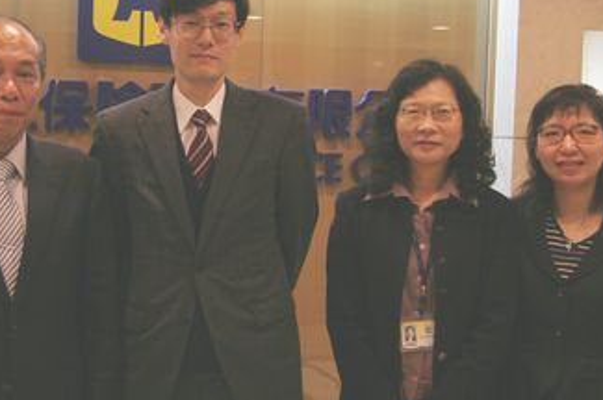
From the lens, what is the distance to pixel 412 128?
275cm

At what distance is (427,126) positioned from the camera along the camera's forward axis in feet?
8.95

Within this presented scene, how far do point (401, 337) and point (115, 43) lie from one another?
251 centimetres

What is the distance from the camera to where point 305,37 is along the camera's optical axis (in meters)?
4.99

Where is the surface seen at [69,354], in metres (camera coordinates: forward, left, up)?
(2.38, 0.55, -0.37)

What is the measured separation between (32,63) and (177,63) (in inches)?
14.9

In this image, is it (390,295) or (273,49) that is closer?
(390,295)

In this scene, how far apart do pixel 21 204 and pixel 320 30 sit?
9.35ft

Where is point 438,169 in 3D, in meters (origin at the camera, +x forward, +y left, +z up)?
(2.82, -0.37, 0.08)

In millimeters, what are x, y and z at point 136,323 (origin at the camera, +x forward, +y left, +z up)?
(2520, 412, -309)

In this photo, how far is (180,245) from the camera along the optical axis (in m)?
2.52

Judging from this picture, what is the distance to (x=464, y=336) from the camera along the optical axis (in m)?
2.74

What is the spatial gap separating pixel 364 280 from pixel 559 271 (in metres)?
0.52

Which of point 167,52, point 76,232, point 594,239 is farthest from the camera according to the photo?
point 167,52

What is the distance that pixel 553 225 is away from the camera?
2892 mm

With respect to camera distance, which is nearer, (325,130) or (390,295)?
(390,295)

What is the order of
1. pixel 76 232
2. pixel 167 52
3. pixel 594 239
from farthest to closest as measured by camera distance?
1. pixel 167 52
2. pixel 594 239
3. pixel 76 232

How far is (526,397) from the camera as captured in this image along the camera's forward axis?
2.83 m

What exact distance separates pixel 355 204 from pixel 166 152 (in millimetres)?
579

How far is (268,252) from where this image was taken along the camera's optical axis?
2608 mm

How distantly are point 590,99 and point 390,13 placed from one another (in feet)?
7.79

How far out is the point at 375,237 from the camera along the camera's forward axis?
9.06 feet

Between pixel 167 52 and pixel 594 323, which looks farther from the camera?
pixel 167 52
